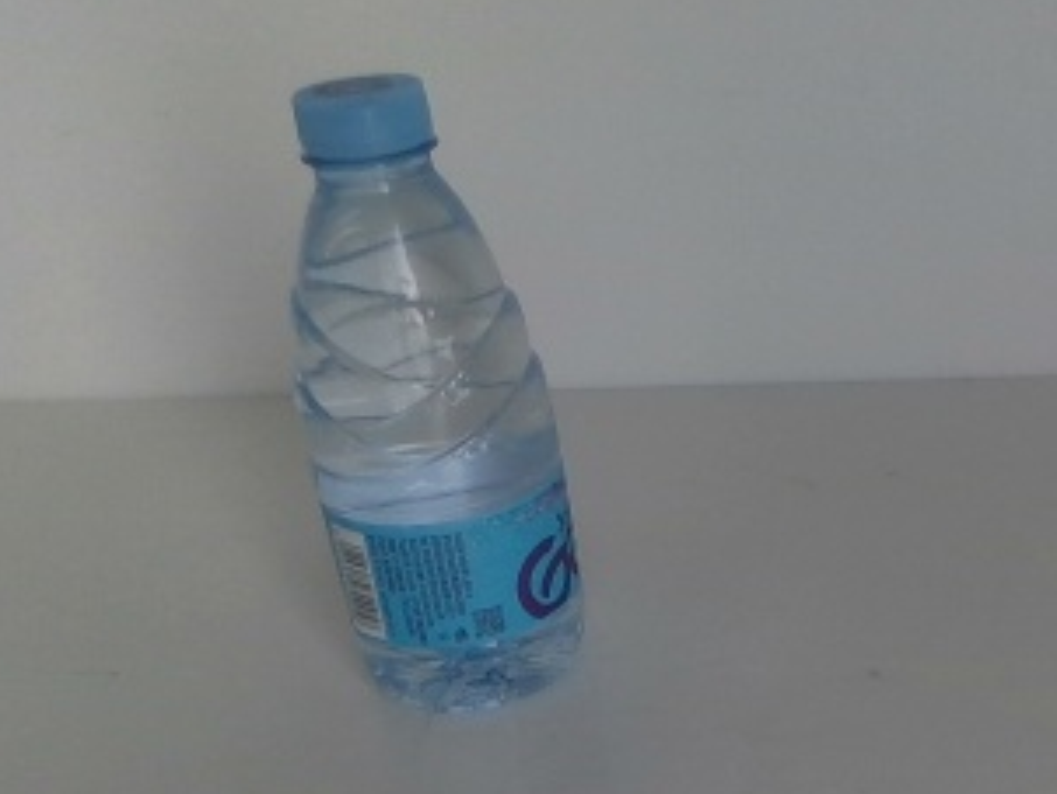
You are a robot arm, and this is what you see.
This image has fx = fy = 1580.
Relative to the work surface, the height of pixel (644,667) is 0 millimetres.
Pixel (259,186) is 95 millimetres above the work surface.
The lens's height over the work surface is 232 millimetres.
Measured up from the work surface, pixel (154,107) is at 127 millimetres.
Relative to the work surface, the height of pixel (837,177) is 88 millimetres.
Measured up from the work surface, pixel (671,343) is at 24 millimetres.
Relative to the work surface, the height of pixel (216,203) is 89 millimetres.
